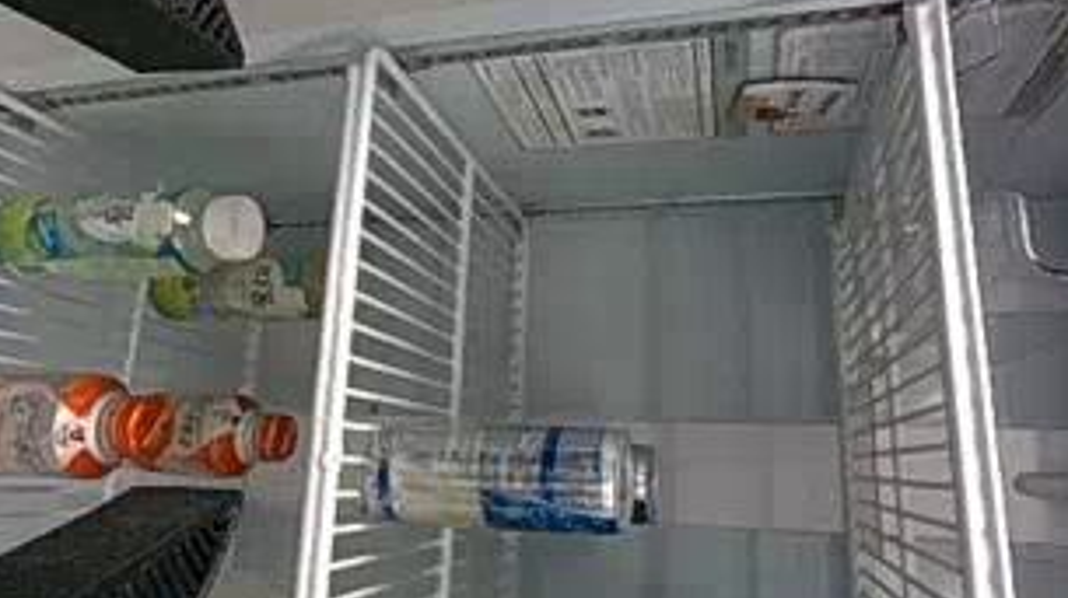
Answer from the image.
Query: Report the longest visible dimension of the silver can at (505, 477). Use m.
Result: 0.135
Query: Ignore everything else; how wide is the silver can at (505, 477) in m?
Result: 0.048
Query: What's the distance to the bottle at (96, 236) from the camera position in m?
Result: 0.470
